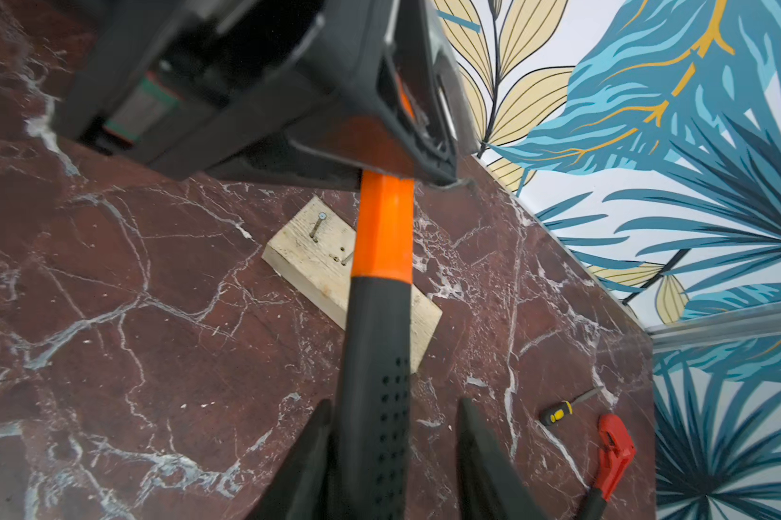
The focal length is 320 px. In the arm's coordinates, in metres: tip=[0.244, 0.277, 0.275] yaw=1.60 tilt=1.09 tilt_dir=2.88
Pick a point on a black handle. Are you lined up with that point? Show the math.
Black handle: pixel (379, 369)
Going straight down, the gripper lands at: (396, 413)
Gap right in the picture ≈ -0.014 m
Gap up in the picture ≈ 0.007 m
Picture right, in the arm's axes = (cos(yaw), sin(yaw)) = (cos(1.60), sin(1.60)) = (-0.029, 1.000)
Picture up, in the arm's axes = (-sin(yaw), cos(yaw)) = (-1.000, -0.029)
Move = gap right × picture right + gap up × picture up = -0.014 × (-0.029, 1.000) + 0.007 × (-1.000, -0.029) = (-0.007, -0.014) m
Goal = tip + move = (0.244, 0.277) + (-0.007, -0.014) = (0.237, 0.263) m
Distance to move = √((-0.007)² + (-0.014)²) = 0.016 m
Lined up (within 0.02 m)? 0.016 < 0.02, so yes
